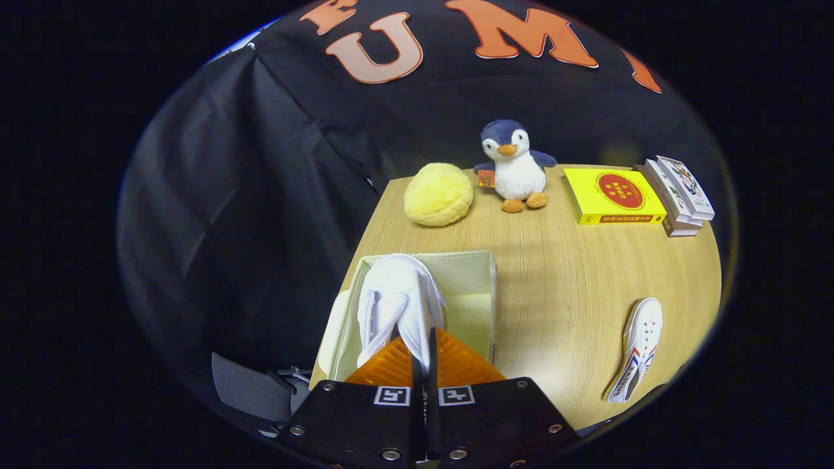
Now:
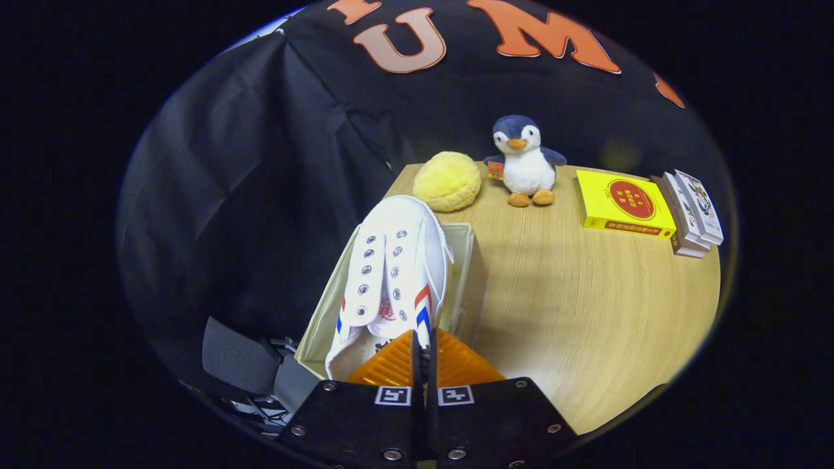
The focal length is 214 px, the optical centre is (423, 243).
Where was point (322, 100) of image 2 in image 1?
[296, 119]
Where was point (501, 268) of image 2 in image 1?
[507, 277]
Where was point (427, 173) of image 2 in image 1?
[417, 189]
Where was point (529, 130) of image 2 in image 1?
[518, 135]
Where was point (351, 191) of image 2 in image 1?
[336, 215]
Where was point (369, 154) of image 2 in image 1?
[349, 171]
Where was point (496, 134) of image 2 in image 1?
[486, 141]
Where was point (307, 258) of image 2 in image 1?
[300, 284]
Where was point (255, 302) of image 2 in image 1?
[254, 335]
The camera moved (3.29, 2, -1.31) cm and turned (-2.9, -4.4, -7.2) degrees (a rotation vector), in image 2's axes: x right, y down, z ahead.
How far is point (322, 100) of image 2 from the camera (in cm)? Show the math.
Same point in image 1: (296, 119)
Lens distortion: too large to triangulate
Estimated depth ≈ 63.7 cm
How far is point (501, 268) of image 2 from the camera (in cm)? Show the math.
Same point in image 1: (507, 277)
Lens distortion: too large to triangulate
Estimated depth ≈ 37.5 cm
